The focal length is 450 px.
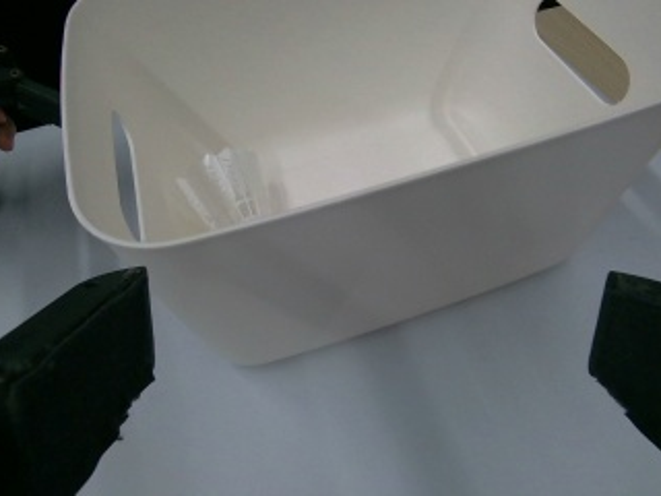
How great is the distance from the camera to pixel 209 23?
27.5 cm

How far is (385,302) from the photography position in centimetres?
23.3

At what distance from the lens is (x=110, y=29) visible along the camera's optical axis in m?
0.238

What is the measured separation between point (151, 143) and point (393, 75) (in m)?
0.188

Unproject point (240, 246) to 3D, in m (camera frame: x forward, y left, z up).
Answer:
(0.150, 0.030, 0.000)

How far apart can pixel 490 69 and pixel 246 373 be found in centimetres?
27.2

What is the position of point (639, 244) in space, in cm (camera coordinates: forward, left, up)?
(30.2, -20.8, 0.2)

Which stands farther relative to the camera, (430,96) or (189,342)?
(430,96)

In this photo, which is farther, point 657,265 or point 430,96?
point 430,96

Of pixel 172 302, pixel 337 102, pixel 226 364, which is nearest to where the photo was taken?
pixel 172 302

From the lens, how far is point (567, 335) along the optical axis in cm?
27.0

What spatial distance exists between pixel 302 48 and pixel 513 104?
0.507 feet

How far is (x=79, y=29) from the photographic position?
21.6 centimetres

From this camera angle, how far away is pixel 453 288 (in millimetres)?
248

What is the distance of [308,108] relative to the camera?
1.127ft

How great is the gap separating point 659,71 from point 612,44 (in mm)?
33

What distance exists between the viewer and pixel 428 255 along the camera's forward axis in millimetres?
202
